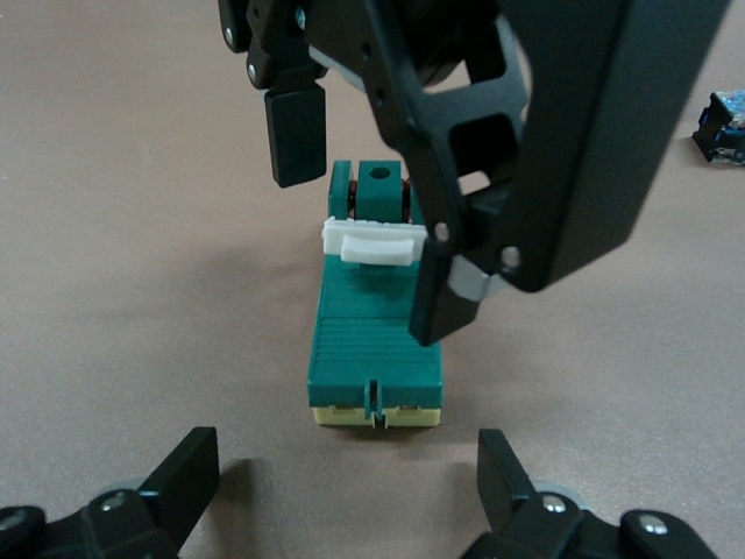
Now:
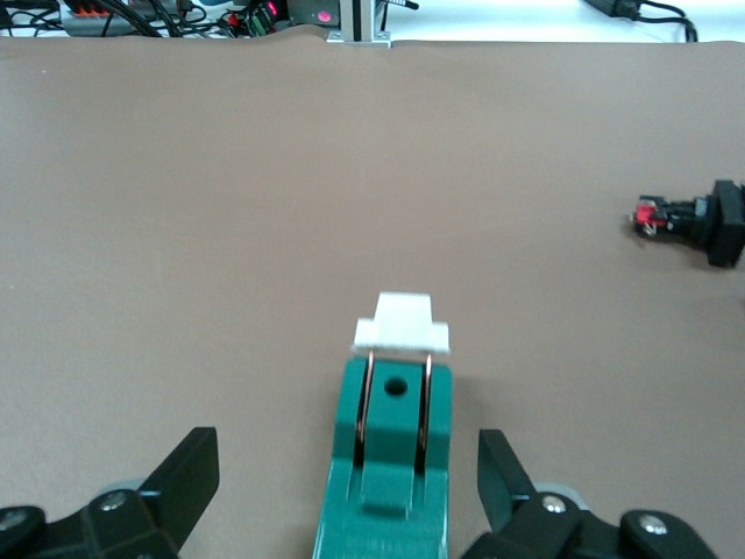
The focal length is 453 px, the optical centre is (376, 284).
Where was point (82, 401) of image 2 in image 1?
[89, 252]
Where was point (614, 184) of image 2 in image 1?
hidden
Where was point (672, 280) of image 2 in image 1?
hidden
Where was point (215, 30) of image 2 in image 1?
out of view
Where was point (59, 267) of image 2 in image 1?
[49, 162]
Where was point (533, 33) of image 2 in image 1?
out of view
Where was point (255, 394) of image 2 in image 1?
[252, 234]
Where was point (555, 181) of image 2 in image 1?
hidden
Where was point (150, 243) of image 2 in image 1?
[136, 139]
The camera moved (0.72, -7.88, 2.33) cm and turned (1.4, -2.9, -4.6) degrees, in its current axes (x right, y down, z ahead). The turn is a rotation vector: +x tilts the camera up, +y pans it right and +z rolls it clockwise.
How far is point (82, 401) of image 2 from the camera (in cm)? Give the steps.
Same point in image 1: (89, 252)
Lens distortion: small
Without the rotation = (89, 252) rotated by (-1.4, 2.9, 4.6) degrees = (124, 243)
Parallax in y = 243 - 401 = -158 px
Pixels from centre = 243 - 284 = -41 px
Depth = (focal length * move down - pixels from centre * move ahead) / parallax = (453 * (-7.88) - (-41) * 2.33) / (-158) = (-3569.64 - (-95.53)) / (-158) = -3474.11 / (-158) = 22.0 cm
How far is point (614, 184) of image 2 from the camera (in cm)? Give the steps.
Same point in image 1: hidden, so can't triangulate
Estimated depth: about 34.5 cm
